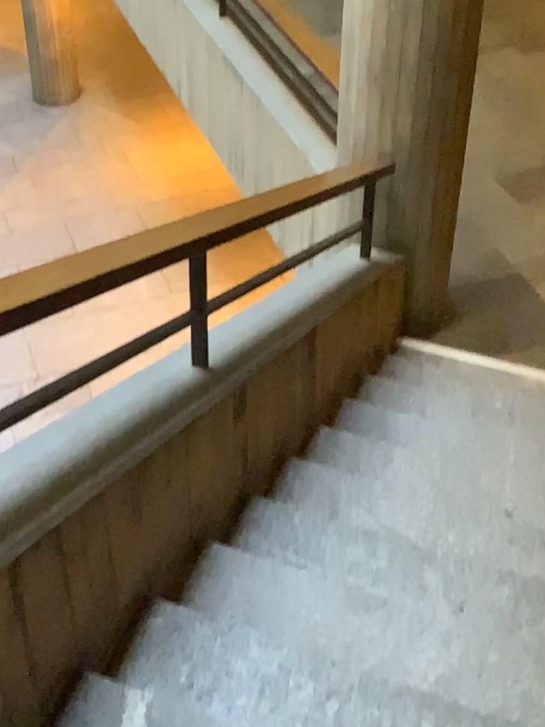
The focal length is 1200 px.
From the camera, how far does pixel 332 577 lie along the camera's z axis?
3068 millimetres

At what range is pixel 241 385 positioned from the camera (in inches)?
127

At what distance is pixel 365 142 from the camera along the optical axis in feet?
15.6

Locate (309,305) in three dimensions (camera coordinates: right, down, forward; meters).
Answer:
(0.12, -0.19, 3.91)

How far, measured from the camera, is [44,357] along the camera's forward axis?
7.30 feet

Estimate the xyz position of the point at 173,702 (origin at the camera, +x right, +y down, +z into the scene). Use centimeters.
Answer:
(-20, 67, 245)

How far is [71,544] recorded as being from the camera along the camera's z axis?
2346 millimetres

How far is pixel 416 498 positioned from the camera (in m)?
3.66

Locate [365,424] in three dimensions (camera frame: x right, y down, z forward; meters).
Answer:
(0.32, 0.21, 4.24)

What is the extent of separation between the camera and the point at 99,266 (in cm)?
235

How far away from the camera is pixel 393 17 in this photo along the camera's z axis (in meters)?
4.51

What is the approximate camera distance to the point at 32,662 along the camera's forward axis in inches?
89.1
